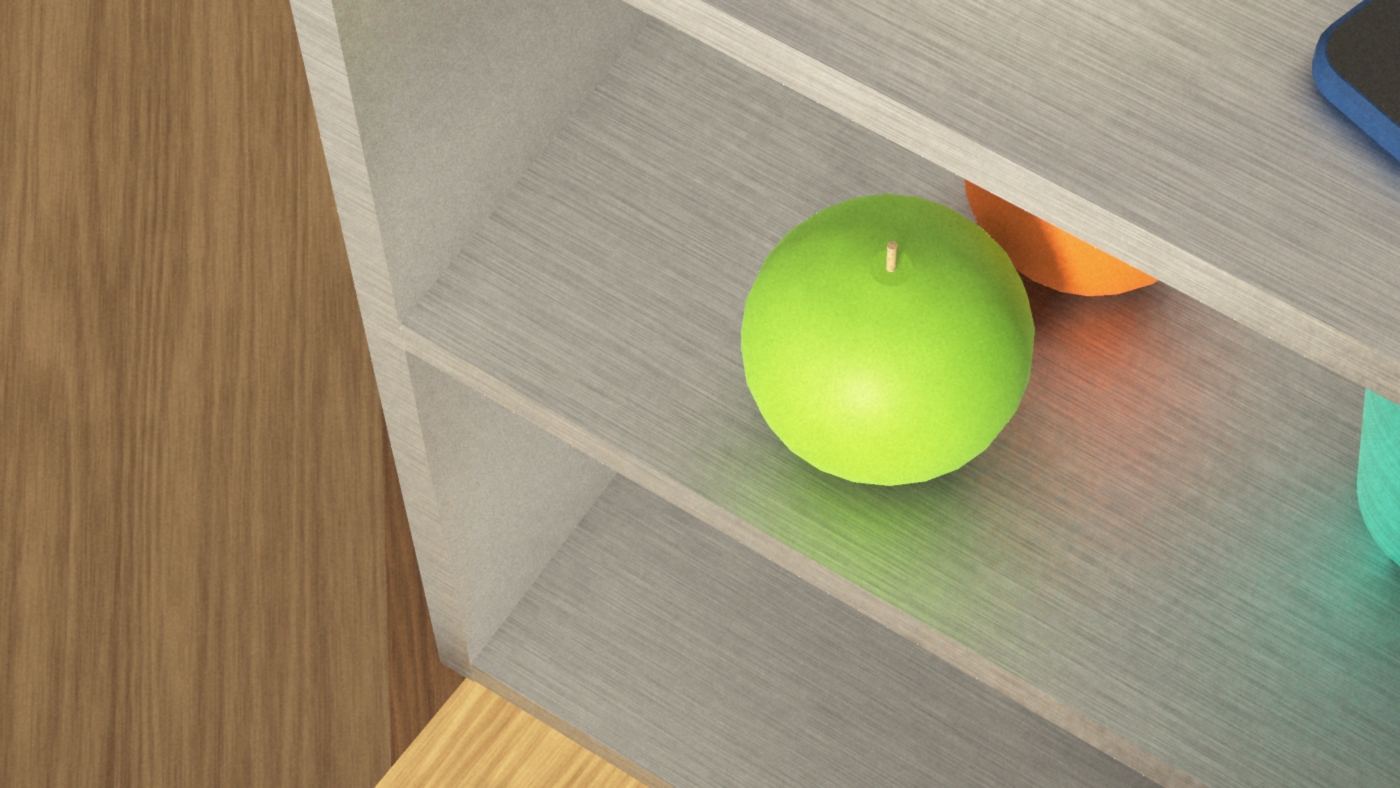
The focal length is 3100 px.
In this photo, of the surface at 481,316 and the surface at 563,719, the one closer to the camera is the surface at 481,316.
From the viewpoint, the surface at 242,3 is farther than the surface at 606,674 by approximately 126.9 centimetres.
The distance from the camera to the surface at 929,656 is 102.2 centimetres.
